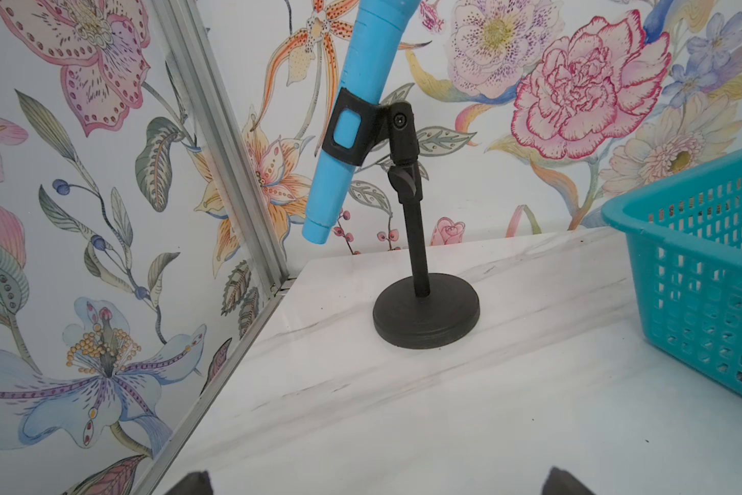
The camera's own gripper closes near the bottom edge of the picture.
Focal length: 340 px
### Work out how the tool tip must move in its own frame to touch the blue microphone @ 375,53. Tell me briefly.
I'd say 0.3cm to the left, 12.3cm up and 22.8cm forward.

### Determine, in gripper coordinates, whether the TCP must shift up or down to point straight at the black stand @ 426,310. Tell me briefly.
The gripper should go down.

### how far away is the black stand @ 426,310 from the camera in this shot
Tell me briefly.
Estimated at 33.4cm.

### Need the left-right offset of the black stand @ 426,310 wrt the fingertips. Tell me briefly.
Approximately 4.5cm to the right.

